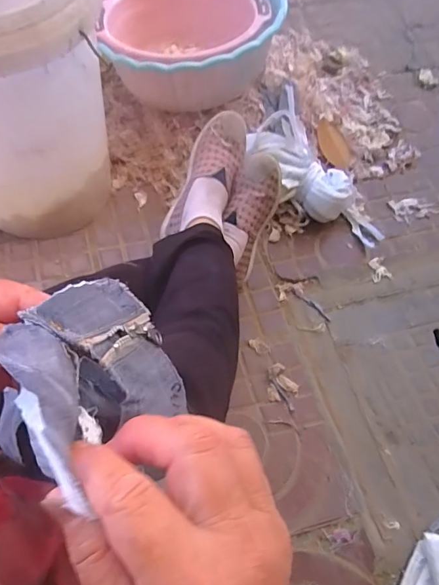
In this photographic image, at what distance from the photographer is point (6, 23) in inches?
20.64

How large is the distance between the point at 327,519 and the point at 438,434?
0.774 ft

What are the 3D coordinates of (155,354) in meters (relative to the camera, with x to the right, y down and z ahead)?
(-0.036, 0.036, 0.240)

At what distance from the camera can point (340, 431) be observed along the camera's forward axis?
663 mm

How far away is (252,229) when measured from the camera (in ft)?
2.414

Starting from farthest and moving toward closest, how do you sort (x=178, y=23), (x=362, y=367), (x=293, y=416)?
(x=178, y=23) > (x=362, y=367) > (x=293, y=416)

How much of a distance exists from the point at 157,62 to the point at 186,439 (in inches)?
31.90

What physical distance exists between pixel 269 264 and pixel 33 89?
46.4 cm

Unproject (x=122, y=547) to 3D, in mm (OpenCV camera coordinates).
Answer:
(-30, 79, 123)

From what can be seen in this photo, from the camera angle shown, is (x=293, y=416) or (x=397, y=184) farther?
(x=397, y=184)

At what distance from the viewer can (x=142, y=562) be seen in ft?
0.394

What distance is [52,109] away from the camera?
631 millimetres

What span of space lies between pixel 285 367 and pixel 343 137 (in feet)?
1.753

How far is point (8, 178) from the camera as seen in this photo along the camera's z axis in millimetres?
729

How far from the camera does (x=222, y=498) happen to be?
13.8 centimetres

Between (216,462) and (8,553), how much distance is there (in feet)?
0.546

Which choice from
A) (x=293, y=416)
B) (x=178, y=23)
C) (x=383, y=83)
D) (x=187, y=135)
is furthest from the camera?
(x=383, y=83)

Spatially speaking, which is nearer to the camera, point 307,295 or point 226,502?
point 226,502

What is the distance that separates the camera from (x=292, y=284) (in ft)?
2.694

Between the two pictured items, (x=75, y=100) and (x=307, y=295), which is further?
(x=307, y=295)

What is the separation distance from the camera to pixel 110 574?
13.1cm

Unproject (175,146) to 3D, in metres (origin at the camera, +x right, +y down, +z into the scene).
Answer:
(-0.092, -0.285, 0.933)

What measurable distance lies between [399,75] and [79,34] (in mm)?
911
